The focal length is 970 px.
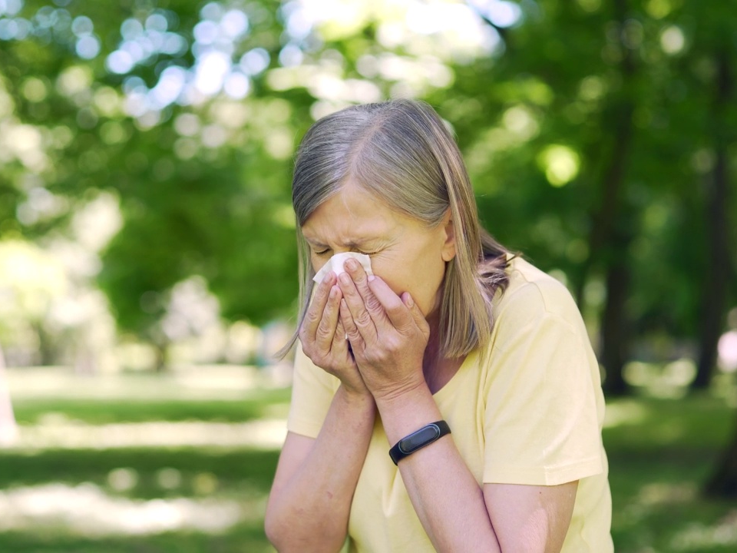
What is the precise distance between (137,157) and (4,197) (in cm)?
266

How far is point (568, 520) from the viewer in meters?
2.00

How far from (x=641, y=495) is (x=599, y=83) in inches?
222

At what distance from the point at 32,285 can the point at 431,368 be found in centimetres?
2667

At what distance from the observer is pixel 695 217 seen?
2930cm

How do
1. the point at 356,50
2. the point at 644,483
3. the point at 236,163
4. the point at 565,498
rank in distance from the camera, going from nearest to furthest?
the point at 565,498 → the point at 356,50 → the point at 644,483 → the point at 236,163

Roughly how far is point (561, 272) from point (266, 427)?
7.13m

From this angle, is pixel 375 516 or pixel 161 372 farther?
pixel 161 372

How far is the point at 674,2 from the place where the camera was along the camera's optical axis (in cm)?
1378

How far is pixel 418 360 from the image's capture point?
208 cm

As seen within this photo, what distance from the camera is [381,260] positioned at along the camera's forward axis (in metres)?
2.10

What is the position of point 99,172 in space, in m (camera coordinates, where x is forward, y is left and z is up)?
(13.19, 3.68, 1.42)

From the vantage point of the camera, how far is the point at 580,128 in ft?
37.9

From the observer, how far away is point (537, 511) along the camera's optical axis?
6.36 feet

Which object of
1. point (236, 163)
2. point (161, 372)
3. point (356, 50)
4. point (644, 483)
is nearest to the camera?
point (356, 50)

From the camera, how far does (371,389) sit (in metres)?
2.12

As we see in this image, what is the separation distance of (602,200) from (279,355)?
1351 cm

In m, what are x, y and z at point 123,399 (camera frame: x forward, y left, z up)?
(28.84, 7.30, -3.66)

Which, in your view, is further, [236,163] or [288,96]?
[236,163]

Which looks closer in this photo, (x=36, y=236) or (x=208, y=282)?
(x=36, y=236)

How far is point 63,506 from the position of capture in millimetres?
9461

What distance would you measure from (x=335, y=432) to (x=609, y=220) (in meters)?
13.8

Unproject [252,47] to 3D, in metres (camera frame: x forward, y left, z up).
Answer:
(10.04, 1.20, 2.37)
